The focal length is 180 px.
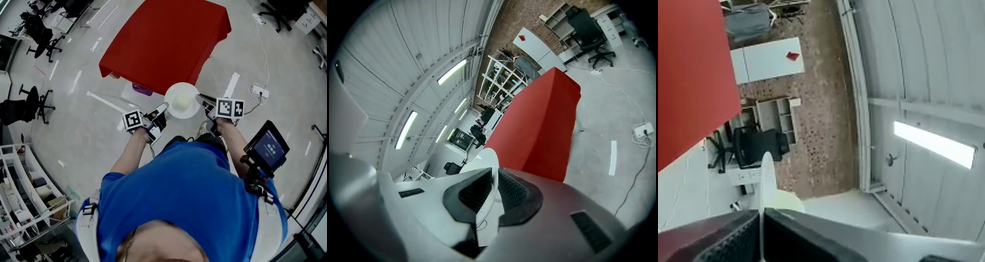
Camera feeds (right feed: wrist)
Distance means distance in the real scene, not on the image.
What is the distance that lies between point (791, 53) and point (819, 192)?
2777mm

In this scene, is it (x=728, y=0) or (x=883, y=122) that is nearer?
(x=728, y=0)

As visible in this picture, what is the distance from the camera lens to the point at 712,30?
475mm

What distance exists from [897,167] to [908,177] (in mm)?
307

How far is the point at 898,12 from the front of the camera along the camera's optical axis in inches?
87.90

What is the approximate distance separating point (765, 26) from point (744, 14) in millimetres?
349

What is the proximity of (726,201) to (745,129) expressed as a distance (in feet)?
3.721

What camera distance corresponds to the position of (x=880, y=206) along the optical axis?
341.7 cm

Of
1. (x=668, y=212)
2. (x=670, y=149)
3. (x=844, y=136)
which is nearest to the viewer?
(x=670, y=149)

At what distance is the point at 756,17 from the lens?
216.4cm

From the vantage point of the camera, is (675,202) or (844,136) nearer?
(675,202)

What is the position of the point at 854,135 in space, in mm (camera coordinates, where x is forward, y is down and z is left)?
(3673, 82, -663)

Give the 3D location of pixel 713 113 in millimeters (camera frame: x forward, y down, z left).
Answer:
(395, -44, 276)

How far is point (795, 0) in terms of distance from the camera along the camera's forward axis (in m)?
2.696

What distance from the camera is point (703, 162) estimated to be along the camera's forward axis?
5.441ft

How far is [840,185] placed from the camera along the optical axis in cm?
384.3

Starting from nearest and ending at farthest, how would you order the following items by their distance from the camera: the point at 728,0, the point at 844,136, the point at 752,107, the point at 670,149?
1. the point at 670,149
2. the point at 728,0
3. the point at 752,107
4. the point at 844,136

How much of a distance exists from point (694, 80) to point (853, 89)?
3.270 m

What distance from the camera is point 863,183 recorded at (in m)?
3.566

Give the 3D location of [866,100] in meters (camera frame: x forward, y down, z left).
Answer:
(3.078, -0.489, -0.764)

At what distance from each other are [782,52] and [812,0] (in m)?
1.436

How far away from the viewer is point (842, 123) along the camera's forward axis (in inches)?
139.03
